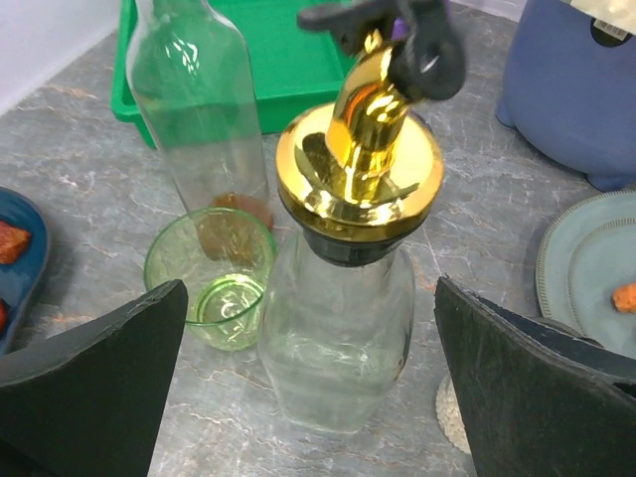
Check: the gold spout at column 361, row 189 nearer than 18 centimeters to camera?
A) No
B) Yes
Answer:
B
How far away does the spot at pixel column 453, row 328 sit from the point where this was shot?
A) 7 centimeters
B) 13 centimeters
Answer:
B
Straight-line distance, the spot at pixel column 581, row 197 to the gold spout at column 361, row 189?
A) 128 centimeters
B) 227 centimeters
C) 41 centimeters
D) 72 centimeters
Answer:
C
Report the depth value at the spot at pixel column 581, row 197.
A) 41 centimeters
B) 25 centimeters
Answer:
A
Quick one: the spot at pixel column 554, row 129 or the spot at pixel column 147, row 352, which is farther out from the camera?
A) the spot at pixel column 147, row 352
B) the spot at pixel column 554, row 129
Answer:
B
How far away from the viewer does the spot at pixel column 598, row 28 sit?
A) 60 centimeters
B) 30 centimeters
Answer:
B
